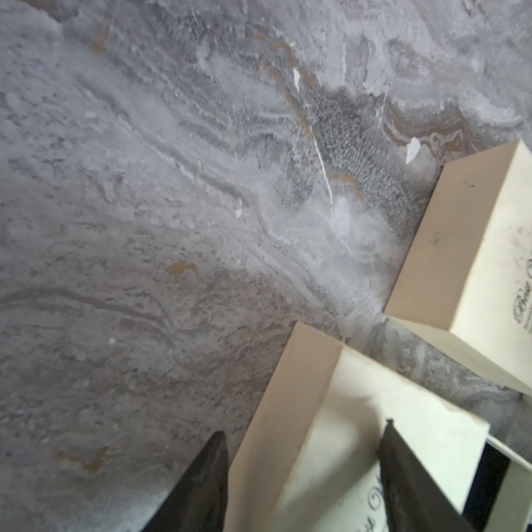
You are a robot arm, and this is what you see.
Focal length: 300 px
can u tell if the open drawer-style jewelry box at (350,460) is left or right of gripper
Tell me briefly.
Confirmed: right.
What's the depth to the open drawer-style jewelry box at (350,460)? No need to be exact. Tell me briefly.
88 mm, roughly.
